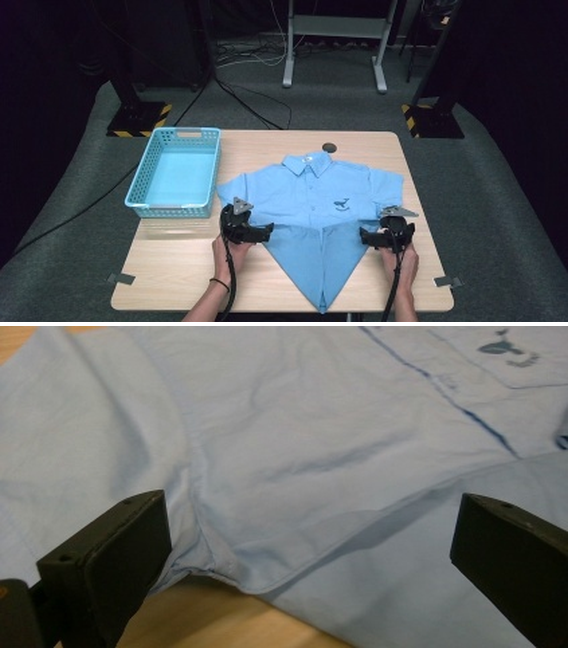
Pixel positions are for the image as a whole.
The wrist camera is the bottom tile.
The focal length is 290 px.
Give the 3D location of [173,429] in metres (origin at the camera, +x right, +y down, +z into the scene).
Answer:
(-0.056, -0.029, 0.150)

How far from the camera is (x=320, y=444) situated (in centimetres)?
15.6

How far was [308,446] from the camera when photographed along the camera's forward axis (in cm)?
15.5

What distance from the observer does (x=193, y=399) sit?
16.4cm

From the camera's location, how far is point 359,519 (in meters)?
0.133

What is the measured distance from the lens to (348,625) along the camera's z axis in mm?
110

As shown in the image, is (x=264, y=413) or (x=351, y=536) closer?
(x=351, y=536)

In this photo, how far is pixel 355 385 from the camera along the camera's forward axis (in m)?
0.186

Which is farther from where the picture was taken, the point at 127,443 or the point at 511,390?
the point at 511,390

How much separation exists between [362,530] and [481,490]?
0.245 ft

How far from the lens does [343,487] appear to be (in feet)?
0.469

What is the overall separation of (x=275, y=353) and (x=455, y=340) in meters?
0.161

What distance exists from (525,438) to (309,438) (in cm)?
13.8

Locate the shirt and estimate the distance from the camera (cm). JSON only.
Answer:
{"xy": [301, 447], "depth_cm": 15.4}

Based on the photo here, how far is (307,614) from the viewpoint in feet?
0.360

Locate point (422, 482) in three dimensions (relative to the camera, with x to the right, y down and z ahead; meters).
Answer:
(0.072, -0.002, 0.149)

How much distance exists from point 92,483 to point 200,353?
10.8cm
